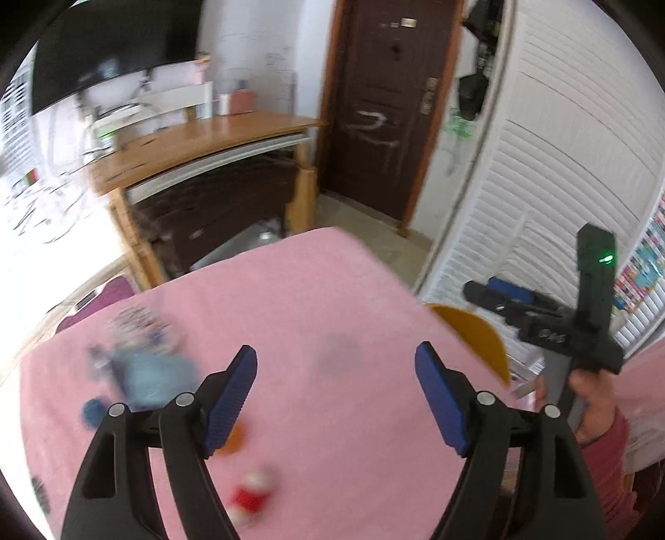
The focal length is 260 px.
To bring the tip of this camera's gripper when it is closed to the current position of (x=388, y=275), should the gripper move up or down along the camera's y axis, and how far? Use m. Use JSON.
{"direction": "up", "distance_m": 0.045}

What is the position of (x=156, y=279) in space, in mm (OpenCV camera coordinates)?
(-719, -14, 849)

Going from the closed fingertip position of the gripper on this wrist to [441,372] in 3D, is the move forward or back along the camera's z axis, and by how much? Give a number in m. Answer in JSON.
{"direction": "back", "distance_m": 0.045}

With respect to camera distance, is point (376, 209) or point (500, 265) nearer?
point (500, 265)

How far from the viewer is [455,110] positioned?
1.097m

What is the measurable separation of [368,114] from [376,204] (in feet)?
2.306

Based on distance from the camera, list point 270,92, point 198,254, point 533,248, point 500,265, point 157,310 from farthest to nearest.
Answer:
point 270,92 → point 198,254 → point 500,265 → point 533,248 → point 157,310

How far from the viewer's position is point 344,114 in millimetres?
1574

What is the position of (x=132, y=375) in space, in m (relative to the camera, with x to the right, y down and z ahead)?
(-0.169, 0.078, 0.154)

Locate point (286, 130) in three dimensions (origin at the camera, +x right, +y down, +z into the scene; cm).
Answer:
(-22.6, -73.4, 105.5)

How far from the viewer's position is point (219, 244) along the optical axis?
1075mm

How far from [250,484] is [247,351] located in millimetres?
141

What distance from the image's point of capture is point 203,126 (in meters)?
1.007

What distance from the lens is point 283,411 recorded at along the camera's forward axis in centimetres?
19.8

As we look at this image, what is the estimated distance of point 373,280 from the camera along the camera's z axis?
32.8cm

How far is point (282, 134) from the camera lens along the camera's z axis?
1.071m

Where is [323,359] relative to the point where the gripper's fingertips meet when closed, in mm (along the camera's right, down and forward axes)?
(-9, 40, 111)

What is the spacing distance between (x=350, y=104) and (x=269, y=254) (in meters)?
1.713

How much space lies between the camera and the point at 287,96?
5.165 ft

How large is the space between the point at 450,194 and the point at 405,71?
2.853ft

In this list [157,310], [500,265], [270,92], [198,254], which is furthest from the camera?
[270,92]

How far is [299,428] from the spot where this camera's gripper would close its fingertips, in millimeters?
110

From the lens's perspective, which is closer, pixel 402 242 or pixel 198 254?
pixel 198 254

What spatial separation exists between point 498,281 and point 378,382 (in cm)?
17.5

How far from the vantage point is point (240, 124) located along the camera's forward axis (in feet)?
3.397

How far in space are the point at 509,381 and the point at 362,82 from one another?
6.082ft

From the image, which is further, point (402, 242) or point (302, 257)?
point (402, 242)
